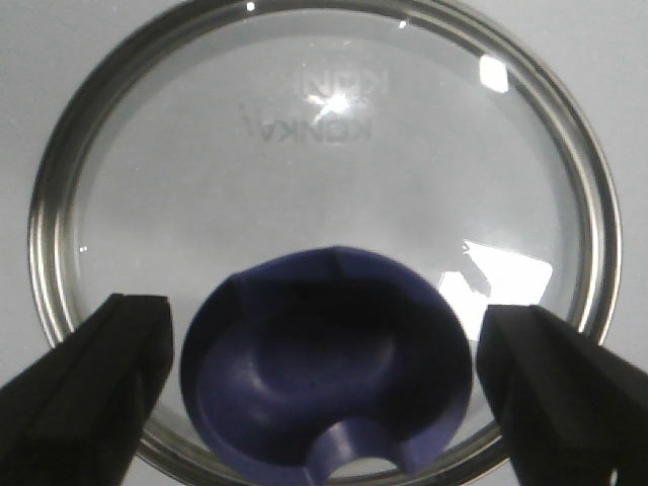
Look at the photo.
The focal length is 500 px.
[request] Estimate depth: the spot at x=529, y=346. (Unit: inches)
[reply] 4 in.
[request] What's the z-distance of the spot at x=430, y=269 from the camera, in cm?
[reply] 16 cm.
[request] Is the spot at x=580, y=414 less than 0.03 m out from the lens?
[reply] No.
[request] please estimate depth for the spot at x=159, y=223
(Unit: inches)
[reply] 6 in.
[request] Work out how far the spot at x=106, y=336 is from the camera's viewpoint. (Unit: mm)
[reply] 88 mm.
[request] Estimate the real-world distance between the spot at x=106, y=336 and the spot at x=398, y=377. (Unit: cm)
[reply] 6 cm.
